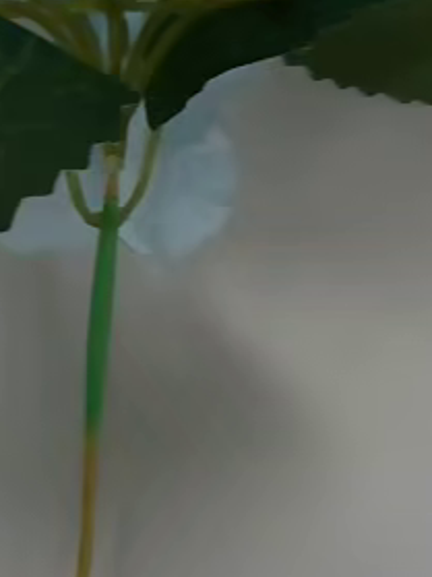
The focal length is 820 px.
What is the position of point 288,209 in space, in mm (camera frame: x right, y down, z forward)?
(16, -18, 184)

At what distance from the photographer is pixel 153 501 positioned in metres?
0.197

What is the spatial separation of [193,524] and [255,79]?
0.341 ft

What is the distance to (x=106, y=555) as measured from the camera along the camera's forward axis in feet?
0.658

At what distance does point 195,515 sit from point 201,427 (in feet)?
0.068

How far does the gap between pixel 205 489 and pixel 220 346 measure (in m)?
0.033

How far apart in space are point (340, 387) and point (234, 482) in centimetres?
3.3

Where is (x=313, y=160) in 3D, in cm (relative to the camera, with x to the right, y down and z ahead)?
(2.2, -2.9, 18.2)

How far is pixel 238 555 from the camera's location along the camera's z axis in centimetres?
19.3

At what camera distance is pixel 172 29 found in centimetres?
13.6

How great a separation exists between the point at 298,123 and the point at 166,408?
73 mm

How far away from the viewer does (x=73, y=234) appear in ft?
0.640

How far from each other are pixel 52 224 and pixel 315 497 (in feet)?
0.288

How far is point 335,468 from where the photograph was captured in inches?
7.30

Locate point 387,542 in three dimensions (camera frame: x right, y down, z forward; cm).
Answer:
(3.8, 5.5, 18.4)

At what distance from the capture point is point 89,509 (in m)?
0.200

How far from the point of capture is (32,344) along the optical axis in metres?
0.202

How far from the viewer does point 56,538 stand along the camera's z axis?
0.204 meters
